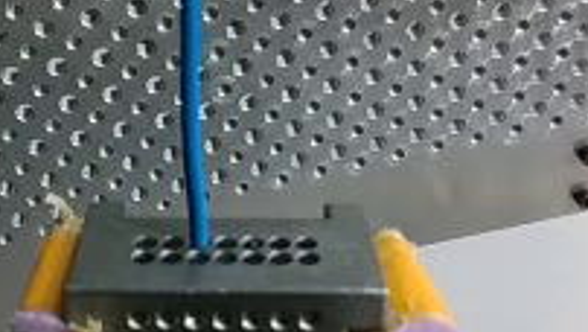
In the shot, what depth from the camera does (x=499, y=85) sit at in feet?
1.429

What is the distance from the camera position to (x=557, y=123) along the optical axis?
1.495 ft

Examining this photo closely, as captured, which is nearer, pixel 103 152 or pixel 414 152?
pixel 103 152

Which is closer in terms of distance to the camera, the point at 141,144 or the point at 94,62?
the point at 94,62

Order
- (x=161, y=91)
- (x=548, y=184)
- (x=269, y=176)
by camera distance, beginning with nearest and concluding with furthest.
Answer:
(x=161, y=91) < (x=269, y=176) < (x=548, y=184)

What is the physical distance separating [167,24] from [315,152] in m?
0.103

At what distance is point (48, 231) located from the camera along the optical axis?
426 millimetres

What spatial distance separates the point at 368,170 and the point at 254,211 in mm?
61

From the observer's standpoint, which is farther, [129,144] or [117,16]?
[129,144]

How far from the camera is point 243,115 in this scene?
1.347 feet

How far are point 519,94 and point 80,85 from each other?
0.699 ft

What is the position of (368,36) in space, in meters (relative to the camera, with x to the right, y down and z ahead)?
(0.034, -0.059, 0.402)

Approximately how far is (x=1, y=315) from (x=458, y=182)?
251mm

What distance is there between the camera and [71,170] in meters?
0.409

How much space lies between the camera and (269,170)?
434 millimetres

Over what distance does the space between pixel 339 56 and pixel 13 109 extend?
0.150 m

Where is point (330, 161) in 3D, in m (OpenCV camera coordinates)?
(0.018, -0.002, 0.439)

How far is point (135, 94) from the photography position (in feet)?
1.283

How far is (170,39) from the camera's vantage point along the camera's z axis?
14.83 inches

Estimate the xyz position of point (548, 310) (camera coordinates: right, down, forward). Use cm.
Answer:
(20.3, 11.5, 73.2)

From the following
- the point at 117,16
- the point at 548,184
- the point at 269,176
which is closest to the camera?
the point at 117,16

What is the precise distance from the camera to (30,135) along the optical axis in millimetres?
392

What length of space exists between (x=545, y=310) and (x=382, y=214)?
0.316 m
